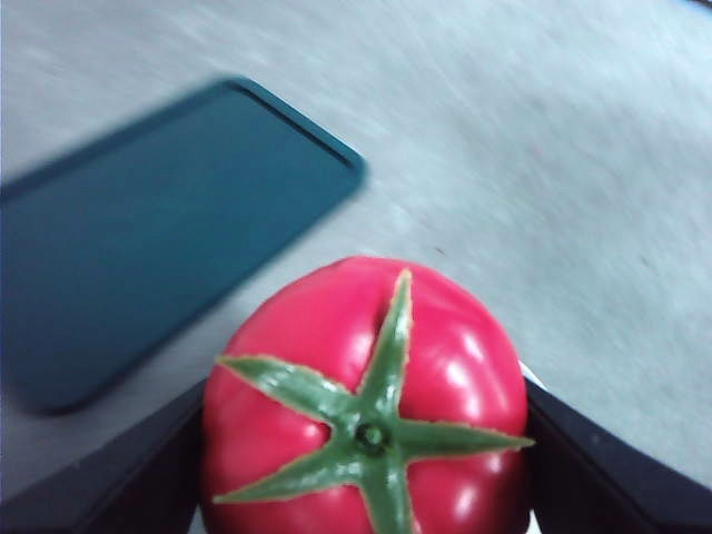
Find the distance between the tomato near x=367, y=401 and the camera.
9.9cm or so.

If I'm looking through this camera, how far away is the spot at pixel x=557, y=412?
9.9cm.

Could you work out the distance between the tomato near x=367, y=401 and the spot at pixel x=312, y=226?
They're about 26.7cm apart.

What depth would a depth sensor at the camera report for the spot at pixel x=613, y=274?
Depth: 38.4cm.

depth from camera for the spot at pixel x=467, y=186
Depth: 41.3cm.

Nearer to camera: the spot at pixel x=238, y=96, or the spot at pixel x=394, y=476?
The spot at pixel x=394, y=476, I think.

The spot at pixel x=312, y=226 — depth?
I'd estimate 35.7cm.

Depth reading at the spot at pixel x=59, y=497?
That's 7.4cm.

